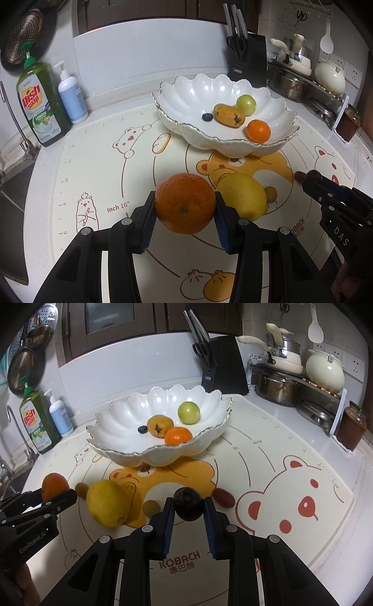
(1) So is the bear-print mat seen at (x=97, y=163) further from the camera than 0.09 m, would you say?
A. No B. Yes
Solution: B
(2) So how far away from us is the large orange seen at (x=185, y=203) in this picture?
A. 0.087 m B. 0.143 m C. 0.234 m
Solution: A
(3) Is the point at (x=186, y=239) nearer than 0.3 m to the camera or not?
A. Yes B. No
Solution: A
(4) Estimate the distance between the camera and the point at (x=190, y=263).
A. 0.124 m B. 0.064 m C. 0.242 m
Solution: A
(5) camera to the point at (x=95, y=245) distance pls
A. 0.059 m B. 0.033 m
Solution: A
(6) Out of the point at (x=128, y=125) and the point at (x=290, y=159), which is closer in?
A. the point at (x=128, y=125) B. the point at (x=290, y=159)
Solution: B
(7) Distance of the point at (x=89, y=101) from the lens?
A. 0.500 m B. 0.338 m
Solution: B
